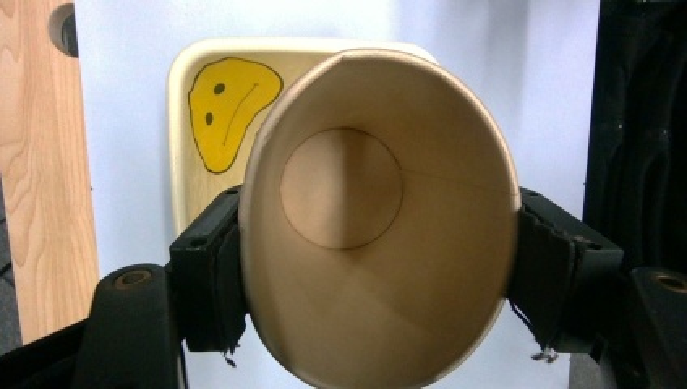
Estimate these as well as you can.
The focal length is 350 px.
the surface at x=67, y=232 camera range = 350 mm
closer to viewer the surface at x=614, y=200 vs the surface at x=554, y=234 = the surface at x=554, y=234
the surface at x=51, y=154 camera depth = 346 mm
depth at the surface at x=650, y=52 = 353 mm
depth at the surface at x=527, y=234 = 81 mm
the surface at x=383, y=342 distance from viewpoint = 94 mm
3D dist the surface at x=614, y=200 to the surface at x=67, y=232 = 563 mm
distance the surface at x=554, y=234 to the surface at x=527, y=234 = 9 mm
